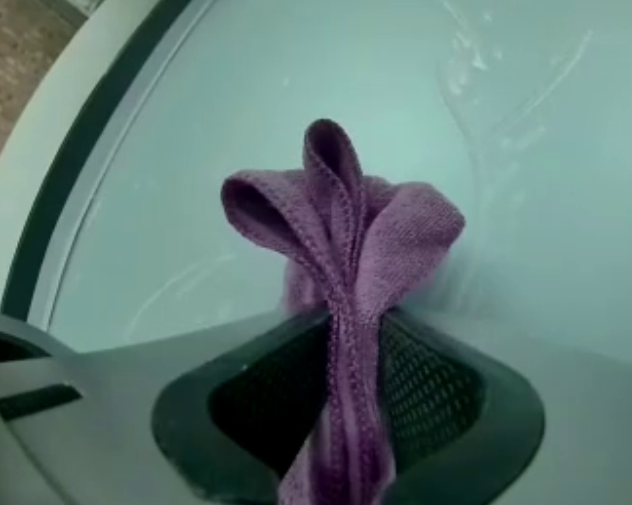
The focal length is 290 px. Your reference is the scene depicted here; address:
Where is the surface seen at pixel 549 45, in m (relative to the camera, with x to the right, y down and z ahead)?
(0.119, -0.098, 0.096)

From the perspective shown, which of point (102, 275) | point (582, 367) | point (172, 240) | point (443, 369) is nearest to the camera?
point (443, 369)

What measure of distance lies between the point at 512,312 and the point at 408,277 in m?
0.043

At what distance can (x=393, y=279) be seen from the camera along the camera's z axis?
10.0 centimetres

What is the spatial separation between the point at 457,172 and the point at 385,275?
63 mm

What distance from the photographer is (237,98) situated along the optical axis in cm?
28.7

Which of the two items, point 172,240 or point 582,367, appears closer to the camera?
point 582,367

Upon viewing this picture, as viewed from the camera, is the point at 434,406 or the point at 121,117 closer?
the point at 434,406

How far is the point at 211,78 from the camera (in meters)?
0.370

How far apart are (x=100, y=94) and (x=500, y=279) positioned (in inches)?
33.28

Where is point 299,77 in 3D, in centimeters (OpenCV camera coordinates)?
(-1.8, -14.9, 22.4)

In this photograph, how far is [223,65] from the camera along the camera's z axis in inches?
14.10

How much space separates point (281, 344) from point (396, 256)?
0.047 m

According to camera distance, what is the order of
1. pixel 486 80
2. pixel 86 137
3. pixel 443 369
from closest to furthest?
pixel 443 369 → pixel 486 80 → pixel 86 137

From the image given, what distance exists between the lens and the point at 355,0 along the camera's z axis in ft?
0.687

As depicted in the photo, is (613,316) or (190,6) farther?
(190,6)

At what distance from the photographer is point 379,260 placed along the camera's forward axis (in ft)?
0.330

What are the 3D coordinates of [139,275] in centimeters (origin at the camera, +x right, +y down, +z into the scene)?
(-18.7, 3.2, 30.7)

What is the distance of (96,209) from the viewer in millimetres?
563

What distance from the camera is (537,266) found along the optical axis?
3.72 inches

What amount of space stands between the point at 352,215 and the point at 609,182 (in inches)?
4.01

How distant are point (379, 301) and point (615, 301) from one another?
0.274 feet

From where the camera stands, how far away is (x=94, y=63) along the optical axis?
3.780 ft
